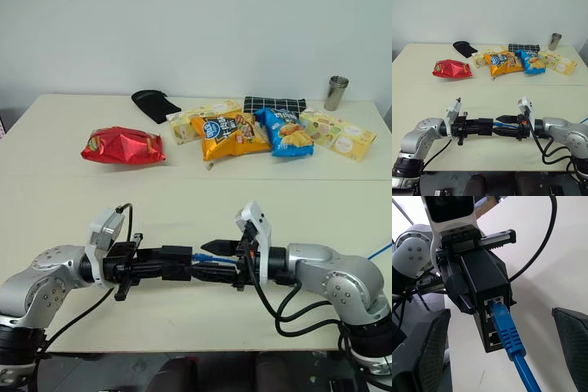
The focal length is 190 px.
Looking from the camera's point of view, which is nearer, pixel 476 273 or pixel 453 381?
pixel 476 273

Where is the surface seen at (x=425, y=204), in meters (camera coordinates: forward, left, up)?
(0.139, 0.049, 0.068)

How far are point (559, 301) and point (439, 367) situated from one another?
18.4 cm

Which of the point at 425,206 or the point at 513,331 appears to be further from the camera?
the point at 425,206

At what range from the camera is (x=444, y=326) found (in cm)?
9.5

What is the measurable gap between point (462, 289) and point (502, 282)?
0.027m

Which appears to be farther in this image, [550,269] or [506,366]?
[550,269]

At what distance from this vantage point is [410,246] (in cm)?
22.9

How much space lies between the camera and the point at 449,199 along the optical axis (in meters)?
0.144

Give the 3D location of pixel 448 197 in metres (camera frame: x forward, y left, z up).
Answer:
(0.143, 0.032, 0.074)

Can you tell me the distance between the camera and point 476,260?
134 mm

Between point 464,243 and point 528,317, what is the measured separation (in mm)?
125

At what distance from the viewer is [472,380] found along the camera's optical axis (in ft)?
0.705

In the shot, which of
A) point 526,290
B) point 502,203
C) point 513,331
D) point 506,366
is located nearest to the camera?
point 513,331

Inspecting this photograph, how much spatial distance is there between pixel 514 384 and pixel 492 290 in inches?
4.83

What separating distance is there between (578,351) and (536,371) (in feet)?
0.393

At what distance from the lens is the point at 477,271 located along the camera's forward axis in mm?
125

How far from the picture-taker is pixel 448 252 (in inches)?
6.09

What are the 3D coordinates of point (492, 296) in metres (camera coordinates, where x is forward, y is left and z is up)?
(0.113, -0.001, -0.002)

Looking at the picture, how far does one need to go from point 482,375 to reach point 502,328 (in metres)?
0.139

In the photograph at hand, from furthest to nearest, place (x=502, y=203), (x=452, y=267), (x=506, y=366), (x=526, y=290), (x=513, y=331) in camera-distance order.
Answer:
(x=502, y=203) → (x=526, y=290) → (x=506, y=366) → (x=452, y=267) → (x=513, y=331)

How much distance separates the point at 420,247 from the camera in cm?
23.0

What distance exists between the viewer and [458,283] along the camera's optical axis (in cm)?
12.7
